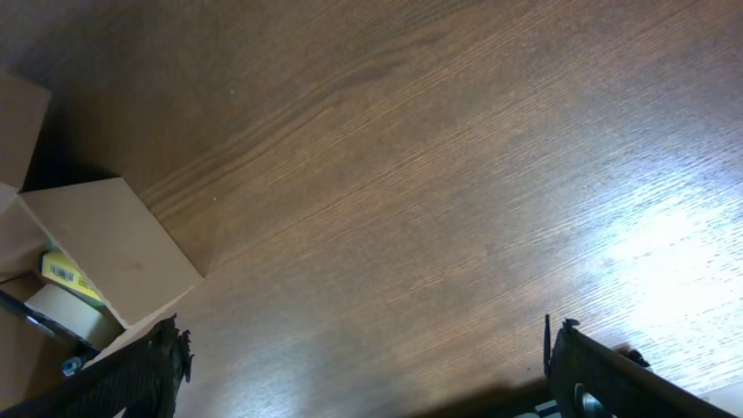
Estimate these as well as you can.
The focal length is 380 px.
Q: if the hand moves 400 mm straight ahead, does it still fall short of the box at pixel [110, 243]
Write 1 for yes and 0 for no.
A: 0
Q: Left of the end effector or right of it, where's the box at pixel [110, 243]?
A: Left
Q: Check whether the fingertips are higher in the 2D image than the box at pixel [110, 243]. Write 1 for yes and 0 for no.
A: 0
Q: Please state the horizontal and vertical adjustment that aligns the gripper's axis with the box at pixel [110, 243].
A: Left 225 mm, down 92 mm
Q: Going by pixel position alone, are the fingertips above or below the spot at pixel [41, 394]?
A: Above
